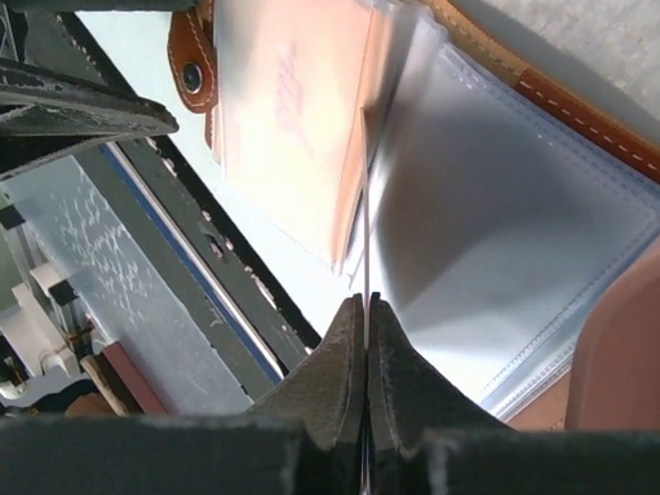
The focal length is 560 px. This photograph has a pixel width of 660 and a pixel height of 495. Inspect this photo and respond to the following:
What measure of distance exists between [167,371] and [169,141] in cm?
31.9

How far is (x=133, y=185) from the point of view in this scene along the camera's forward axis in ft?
1.075

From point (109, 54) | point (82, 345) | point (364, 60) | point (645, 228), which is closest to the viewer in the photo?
point (645, 228)

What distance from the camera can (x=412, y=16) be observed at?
4.64 inches

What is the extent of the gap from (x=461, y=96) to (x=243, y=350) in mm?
236

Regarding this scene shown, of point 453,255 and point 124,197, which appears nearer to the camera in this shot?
point 453,255

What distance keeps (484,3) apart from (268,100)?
0.246 feet

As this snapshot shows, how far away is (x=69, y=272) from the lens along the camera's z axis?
66.3cm

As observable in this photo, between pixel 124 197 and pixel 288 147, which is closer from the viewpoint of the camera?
pixel 288 147

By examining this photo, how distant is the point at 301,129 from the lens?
16.0cm

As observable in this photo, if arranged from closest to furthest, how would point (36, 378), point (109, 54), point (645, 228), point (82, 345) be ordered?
point (645, 228), point (109, 54), point (82, 345), point (36, 378)

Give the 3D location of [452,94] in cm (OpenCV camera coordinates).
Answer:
(2.6, -3.3, 11.8)

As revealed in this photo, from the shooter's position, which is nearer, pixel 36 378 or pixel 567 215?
pixel 567 215

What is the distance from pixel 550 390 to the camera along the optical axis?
0.136 meters

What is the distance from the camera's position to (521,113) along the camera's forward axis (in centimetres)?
10.7

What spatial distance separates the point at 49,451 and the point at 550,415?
13.4 cm

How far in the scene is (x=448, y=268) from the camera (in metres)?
0.145

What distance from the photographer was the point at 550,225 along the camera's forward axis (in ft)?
0.380

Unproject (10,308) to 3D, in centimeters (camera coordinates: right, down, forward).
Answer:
(-101.7, 19.3, 185.6)

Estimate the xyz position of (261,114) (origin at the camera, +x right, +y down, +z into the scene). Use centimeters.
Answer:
(-2.0, -4.0, 17.0)

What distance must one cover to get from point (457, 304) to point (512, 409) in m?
0.033

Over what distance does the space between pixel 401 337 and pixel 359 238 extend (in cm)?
6.4

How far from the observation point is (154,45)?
0.739ft
